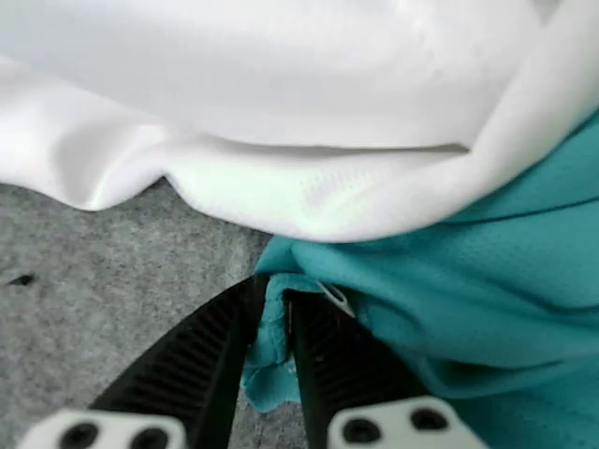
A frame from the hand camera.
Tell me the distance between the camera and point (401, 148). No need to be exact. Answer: 108 mm
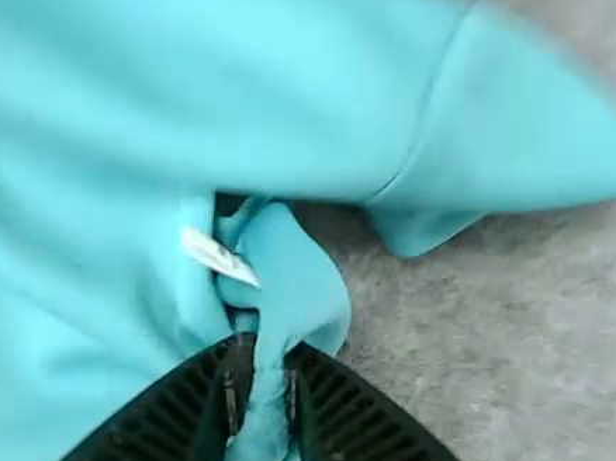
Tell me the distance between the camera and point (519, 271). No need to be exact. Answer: 223 mm
